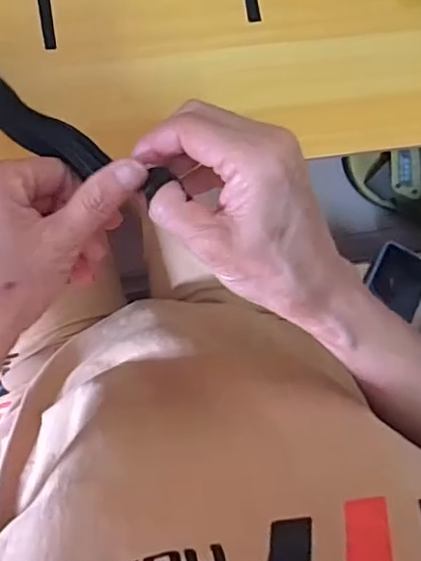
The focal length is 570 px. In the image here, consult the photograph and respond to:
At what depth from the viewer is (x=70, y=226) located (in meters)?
0.25

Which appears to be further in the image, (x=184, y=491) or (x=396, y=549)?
(x=184, y=491)

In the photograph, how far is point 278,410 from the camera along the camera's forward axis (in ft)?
0.99

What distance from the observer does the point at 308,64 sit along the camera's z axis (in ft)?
1.49

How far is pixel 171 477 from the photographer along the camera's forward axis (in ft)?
0.87

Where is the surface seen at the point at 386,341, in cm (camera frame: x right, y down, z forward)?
(8.4, 2.6, 29.5)

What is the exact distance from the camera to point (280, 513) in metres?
0.24

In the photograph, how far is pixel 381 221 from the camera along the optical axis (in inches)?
37.82

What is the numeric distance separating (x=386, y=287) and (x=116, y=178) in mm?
610

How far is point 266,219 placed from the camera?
246mm

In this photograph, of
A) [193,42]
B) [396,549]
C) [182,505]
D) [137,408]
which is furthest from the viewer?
[193,42]

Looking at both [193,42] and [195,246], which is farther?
[193,42]

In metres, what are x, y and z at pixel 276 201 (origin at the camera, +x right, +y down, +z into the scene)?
(0.027, -0.035, 0.242)

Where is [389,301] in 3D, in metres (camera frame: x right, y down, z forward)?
(0.236, 0.021, 0.805)

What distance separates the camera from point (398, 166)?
93.7 cm

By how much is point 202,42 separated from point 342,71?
12.0 cm

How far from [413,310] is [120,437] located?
1.998 feet

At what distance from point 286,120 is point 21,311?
0.30 metres

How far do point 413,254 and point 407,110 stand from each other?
0.36 meters

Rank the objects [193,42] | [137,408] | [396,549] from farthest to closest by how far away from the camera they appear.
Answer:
[193,42] > [137,408] > [396,549]

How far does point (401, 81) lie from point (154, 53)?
8.08 inches

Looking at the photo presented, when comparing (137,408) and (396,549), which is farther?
(137,408)

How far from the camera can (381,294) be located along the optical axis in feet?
2.62
